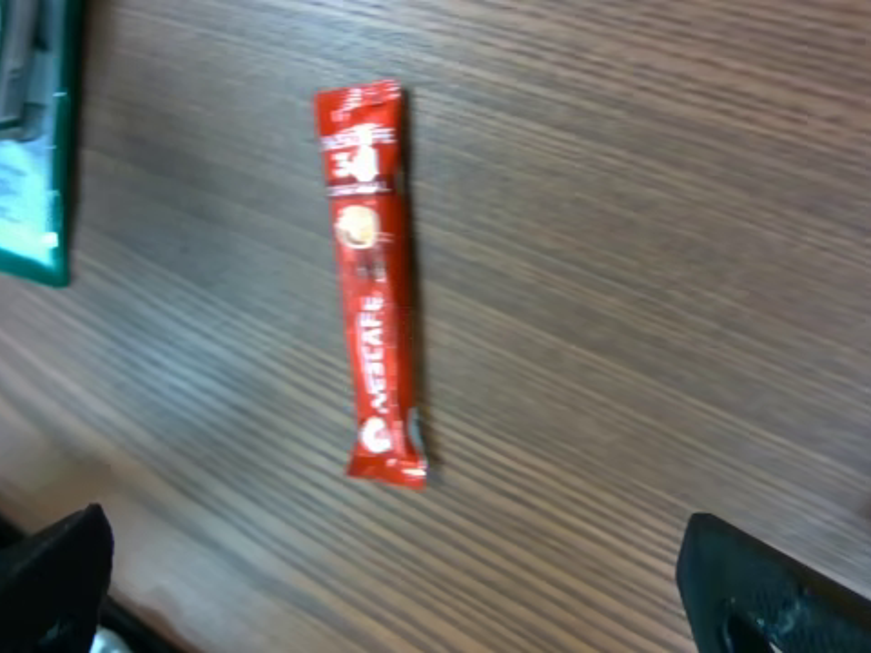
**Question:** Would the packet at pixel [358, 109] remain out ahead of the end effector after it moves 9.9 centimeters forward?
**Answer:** yes

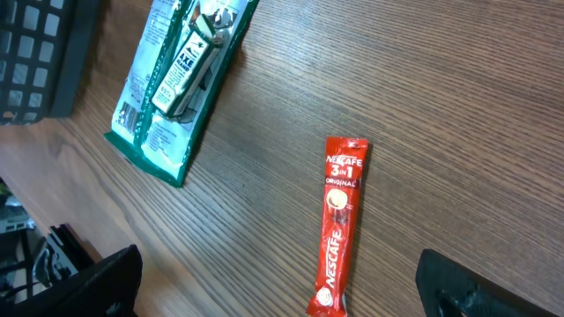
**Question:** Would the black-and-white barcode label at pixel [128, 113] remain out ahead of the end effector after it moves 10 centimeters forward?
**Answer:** yes

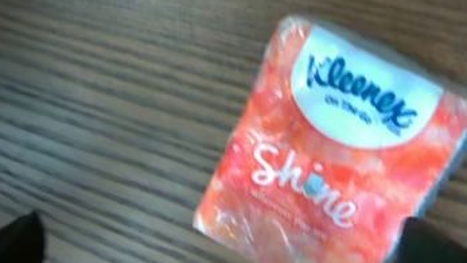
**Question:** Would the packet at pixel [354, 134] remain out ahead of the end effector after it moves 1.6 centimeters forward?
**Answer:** yes

